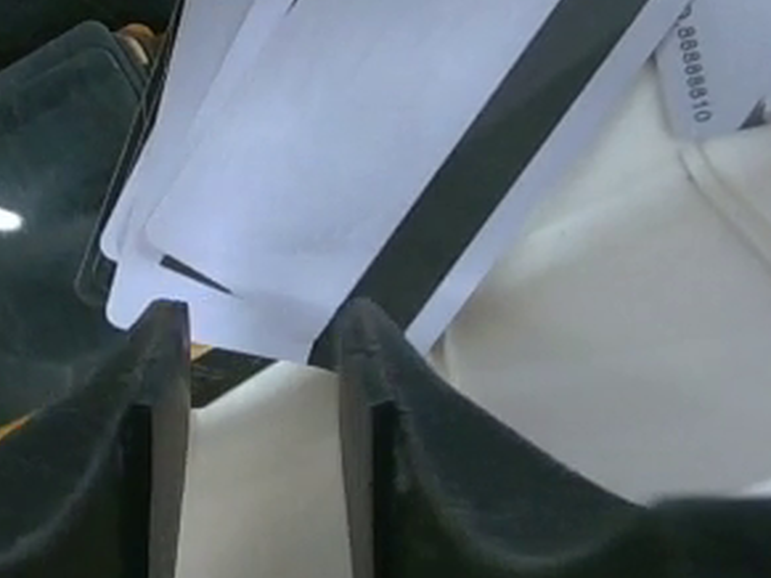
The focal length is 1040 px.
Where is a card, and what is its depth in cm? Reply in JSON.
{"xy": [470, 35], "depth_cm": 16.6}
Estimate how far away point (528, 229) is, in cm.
19.4
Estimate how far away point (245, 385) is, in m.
0.208
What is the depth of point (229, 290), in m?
0.172
